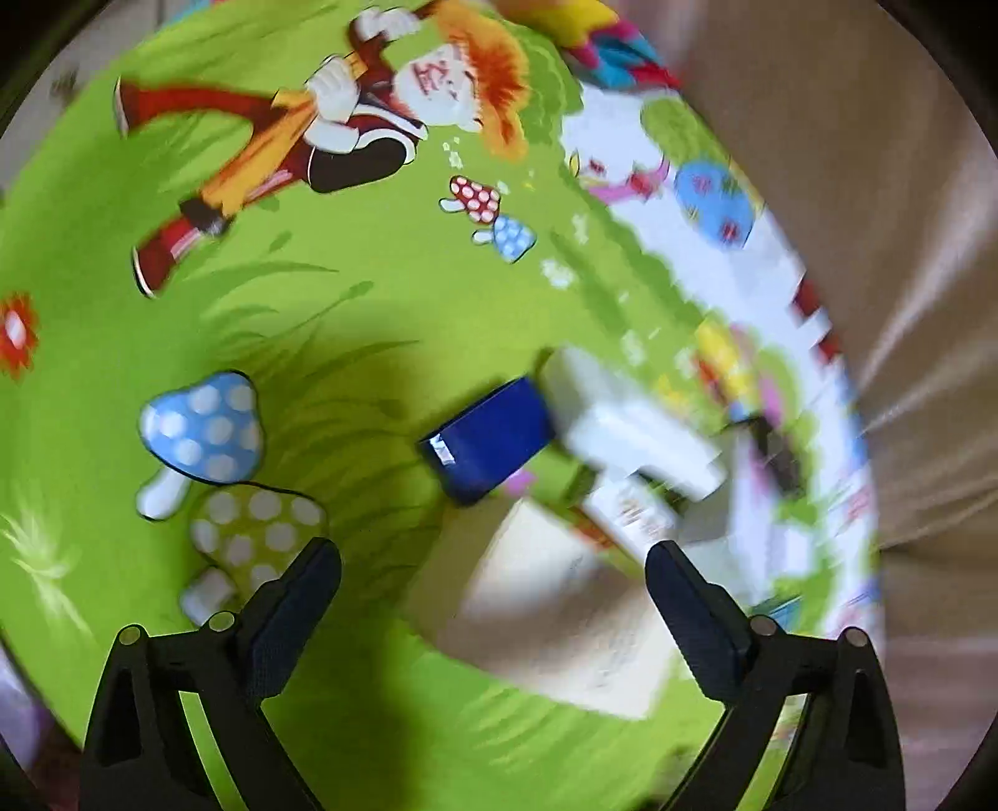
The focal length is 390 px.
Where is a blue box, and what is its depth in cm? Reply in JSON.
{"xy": [490, 437], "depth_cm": 13.7}
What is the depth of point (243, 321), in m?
0.127
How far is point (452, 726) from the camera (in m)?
0.129
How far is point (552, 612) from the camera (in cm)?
10.4
